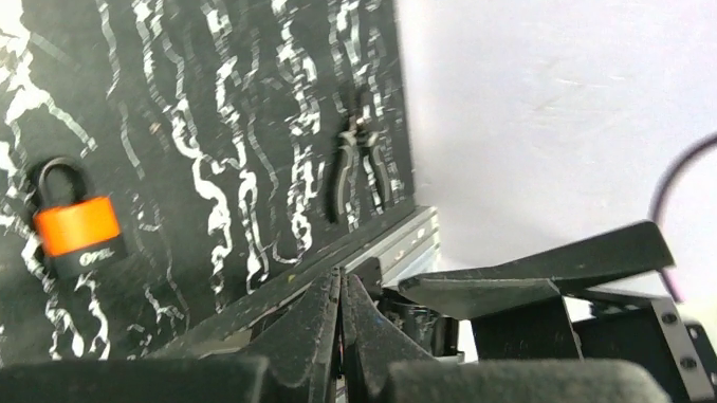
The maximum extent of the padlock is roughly 7.1cm.
